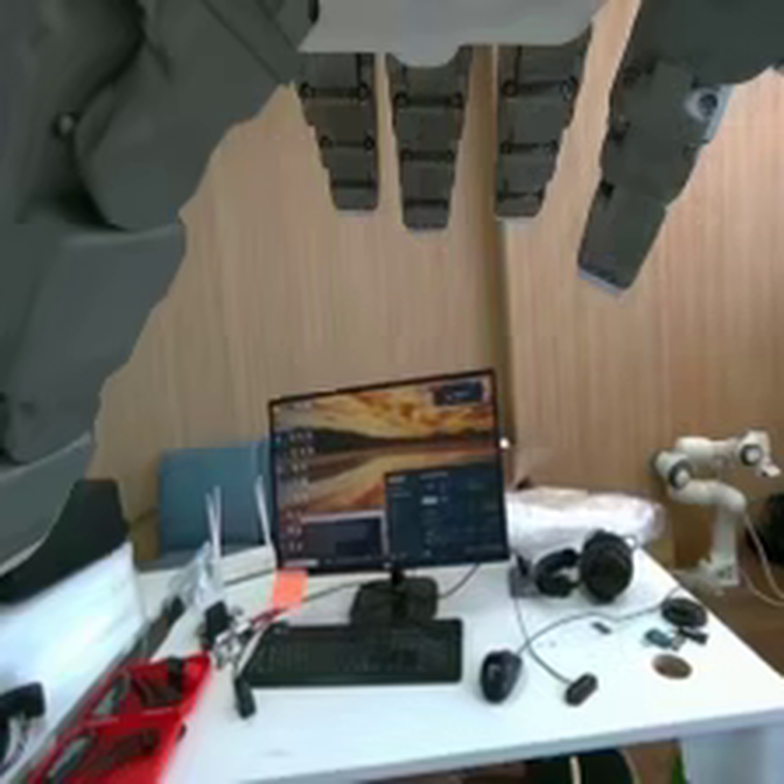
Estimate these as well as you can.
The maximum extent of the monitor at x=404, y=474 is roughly 21 inches.
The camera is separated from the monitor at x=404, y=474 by 43 inches.
